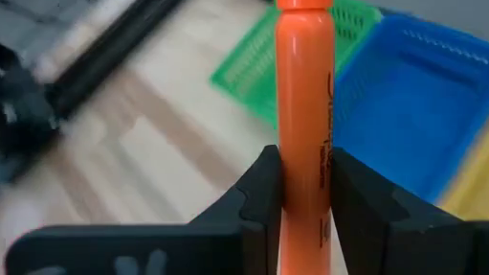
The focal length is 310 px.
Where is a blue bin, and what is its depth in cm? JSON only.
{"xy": [423, 81], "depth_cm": 30.4}
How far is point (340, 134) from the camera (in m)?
0.31
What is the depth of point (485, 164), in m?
0.25
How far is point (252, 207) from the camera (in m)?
0.07
